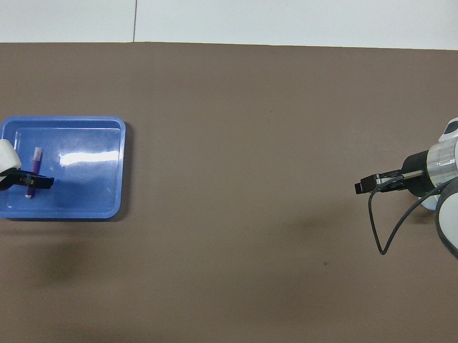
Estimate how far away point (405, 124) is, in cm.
90.2
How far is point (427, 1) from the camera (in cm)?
96.3
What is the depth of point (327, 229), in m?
0.859
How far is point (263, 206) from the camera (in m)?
0.867
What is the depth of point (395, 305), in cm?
84.0
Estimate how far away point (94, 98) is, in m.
0.900
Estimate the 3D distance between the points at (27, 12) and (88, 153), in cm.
47.0
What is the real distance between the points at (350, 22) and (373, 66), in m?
0.147
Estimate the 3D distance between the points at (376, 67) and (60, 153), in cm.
90.5
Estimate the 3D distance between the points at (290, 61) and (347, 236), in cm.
50.9
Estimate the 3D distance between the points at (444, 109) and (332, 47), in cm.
36.1
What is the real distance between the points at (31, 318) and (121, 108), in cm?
57.9
